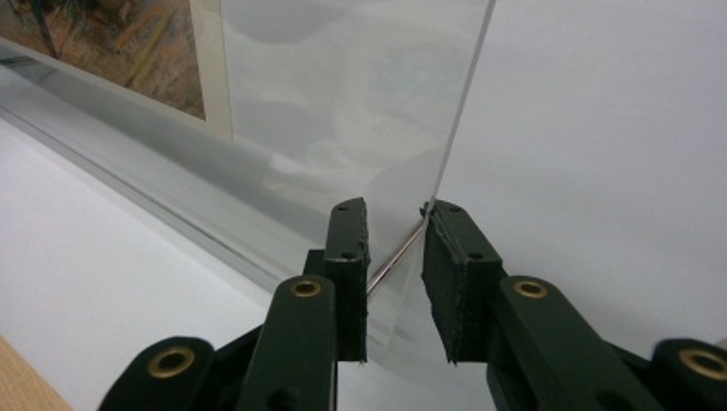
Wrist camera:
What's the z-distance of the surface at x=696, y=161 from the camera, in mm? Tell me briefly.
Roughly 182 millimetres from the viewpoint.

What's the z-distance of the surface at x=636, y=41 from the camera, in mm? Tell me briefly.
Roughly 237 millimetres from the viewpoint.

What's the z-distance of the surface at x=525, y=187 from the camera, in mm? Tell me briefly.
Roughly 182 millimetres from the viewpoint.

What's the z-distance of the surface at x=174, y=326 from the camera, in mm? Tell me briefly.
Roughly 159 millimetres from the viewpoint.

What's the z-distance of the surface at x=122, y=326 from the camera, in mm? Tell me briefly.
Roughly 161 millimetres from the viewpoint.

